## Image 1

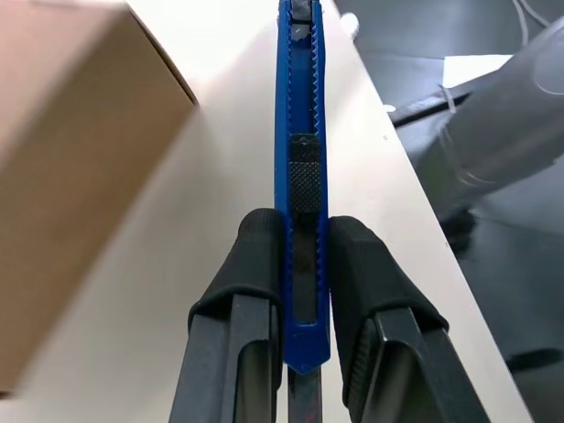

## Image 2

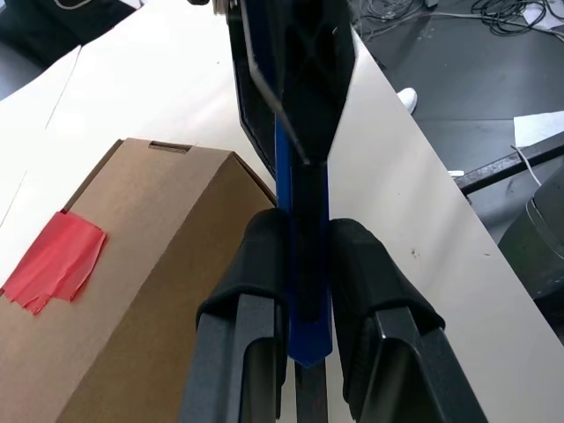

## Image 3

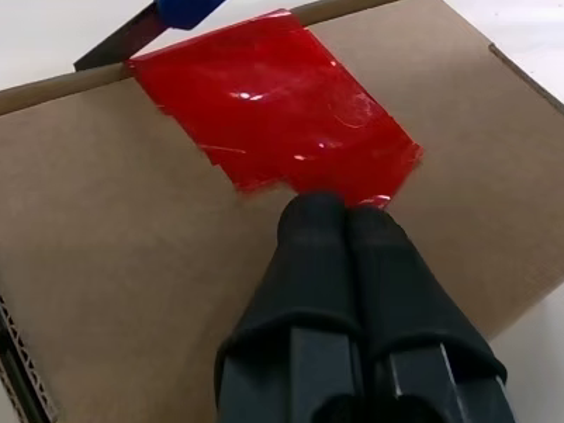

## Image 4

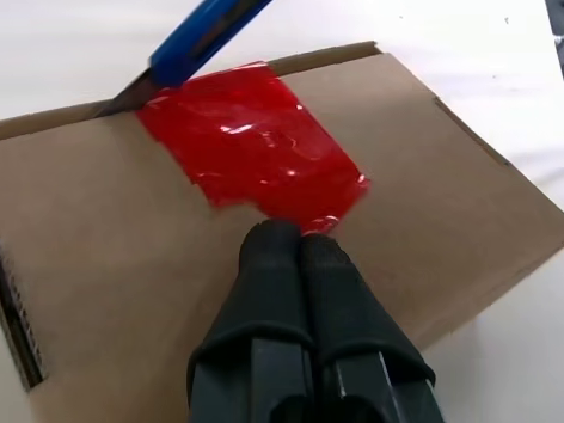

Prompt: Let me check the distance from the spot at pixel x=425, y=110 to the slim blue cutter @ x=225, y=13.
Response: ~7.7 centimetres

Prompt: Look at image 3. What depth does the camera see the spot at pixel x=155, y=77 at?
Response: ~13.6 centimetres

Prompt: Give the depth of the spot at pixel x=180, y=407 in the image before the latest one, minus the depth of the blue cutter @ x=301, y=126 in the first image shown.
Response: -2.2 centimetres

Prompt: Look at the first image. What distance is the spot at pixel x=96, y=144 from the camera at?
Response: ~15.4 centimetres

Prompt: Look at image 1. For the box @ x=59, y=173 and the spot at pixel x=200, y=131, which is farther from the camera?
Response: the spot at pixel x=200, y=131

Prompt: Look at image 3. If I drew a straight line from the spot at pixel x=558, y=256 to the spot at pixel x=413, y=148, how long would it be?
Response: ~4.2 centimetres

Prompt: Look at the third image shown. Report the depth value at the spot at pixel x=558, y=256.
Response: ~12.1 centimetres

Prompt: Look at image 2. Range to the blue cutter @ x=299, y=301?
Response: ~9.0 centimetres

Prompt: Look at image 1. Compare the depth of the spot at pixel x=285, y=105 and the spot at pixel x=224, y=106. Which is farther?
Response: the spot at pixel x=224, y=106

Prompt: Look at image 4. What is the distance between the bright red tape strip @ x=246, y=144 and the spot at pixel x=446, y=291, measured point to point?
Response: ~6.7 centimetres

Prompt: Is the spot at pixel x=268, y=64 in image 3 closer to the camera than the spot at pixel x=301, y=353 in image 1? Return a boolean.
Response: false

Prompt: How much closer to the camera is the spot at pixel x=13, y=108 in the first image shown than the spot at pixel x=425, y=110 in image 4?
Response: 3.3 centimetres

